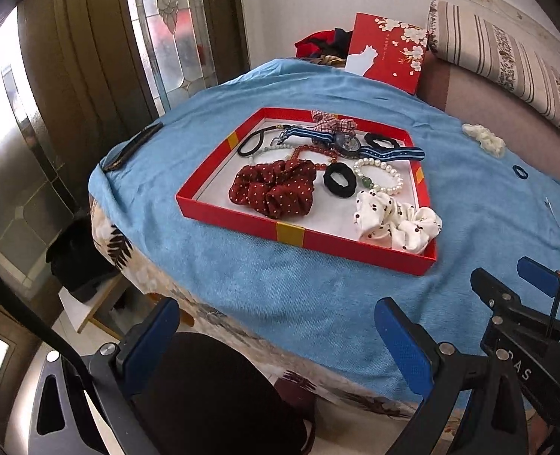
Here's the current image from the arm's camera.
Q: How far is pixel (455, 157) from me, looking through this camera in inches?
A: 12.7 inches or so.
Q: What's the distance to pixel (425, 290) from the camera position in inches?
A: Depth: 6.9 inches.
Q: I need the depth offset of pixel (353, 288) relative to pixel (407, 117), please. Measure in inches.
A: -9.0 inches, approximately.
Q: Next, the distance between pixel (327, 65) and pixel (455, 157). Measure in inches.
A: About 21.3 inches apart.
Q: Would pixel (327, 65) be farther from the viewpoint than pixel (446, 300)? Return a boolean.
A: True
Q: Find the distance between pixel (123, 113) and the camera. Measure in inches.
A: The camera is 24.2 inches from pixel (123, 113).
